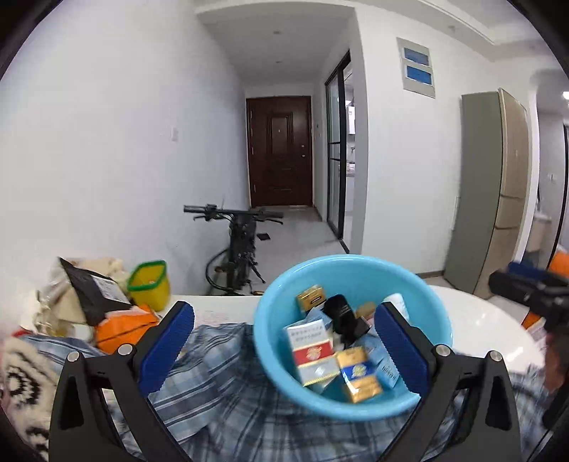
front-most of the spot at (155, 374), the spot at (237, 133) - the spot at (155, 374)
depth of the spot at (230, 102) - 211.9cm
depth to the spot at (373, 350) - 25.3cm
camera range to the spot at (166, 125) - 88.7cm
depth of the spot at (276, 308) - 30.5cm
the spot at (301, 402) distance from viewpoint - 17.4cm
